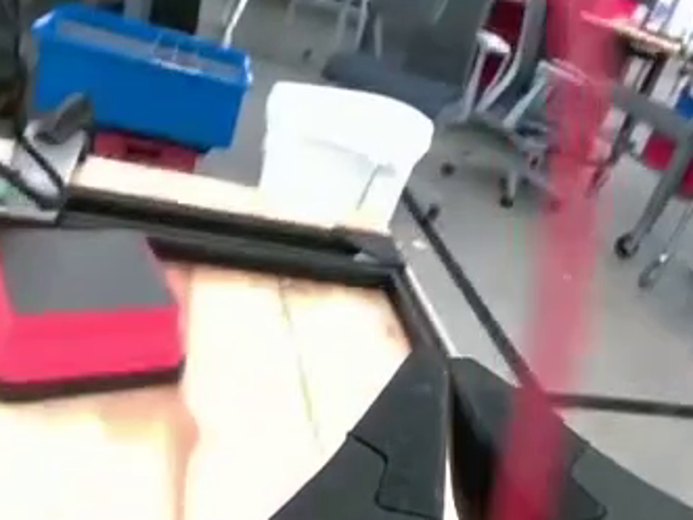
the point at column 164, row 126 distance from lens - 1.82 m
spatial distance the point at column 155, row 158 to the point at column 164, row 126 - 0.09 m
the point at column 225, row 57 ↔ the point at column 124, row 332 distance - 1.75 m
